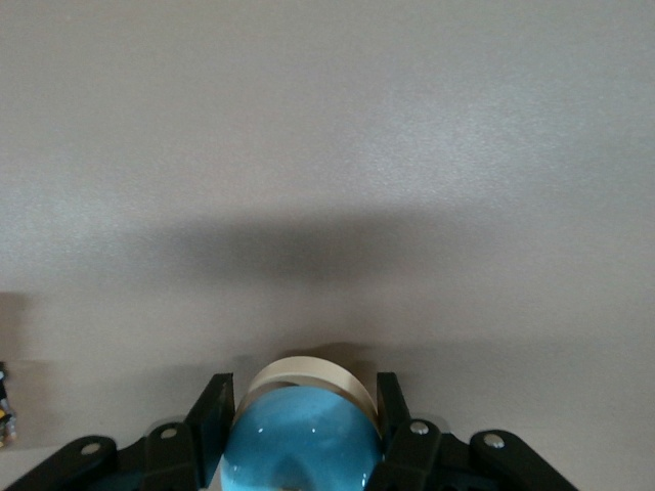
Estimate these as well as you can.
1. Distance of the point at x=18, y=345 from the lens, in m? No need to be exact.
I'd say 0.19 m.
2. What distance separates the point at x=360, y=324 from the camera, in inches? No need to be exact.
Its depth is about 7 in.
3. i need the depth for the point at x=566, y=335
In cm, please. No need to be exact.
16 cm from the camera.
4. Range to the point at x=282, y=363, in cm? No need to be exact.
About 15 cm.
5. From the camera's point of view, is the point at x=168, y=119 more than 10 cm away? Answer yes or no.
Yes
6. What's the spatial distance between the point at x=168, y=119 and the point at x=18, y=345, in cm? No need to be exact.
approx 13 cm
